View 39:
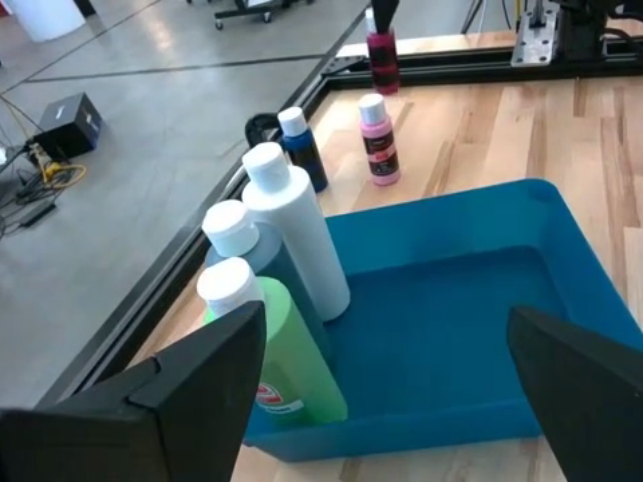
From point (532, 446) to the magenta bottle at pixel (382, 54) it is 43.7 centimeters.
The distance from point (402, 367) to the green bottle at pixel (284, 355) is 13.7 centimeters.
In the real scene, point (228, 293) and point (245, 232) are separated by 5.4 centimeters, point to point.
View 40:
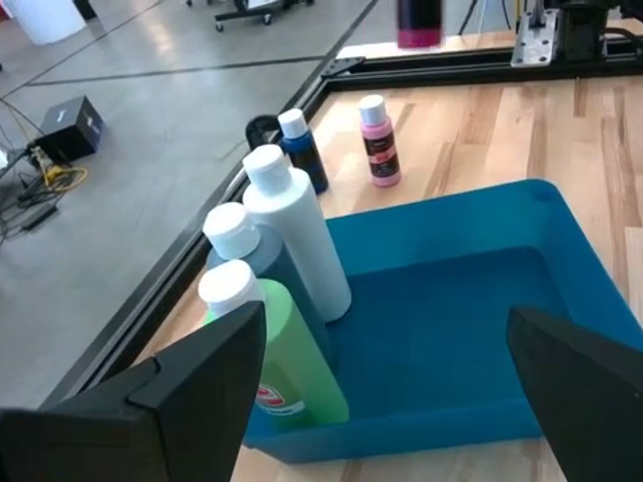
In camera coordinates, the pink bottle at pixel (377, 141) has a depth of 46.0 centimeters.
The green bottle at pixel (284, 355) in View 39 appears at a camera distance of 22.9 centimeters.
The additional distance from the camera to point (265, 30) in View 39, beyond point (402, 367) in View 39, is 357.2 centimeters.
